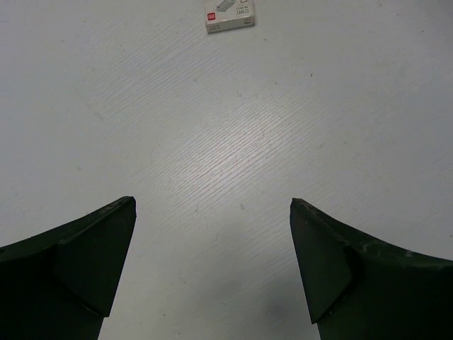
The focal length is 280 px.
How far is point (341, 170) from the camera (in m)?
0.282
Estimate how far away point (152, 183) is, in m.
0.304
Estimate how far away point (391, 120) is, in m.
0.283
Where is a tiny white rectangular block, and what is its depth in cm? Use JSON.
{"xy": [225, 14], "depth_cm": 30.4}
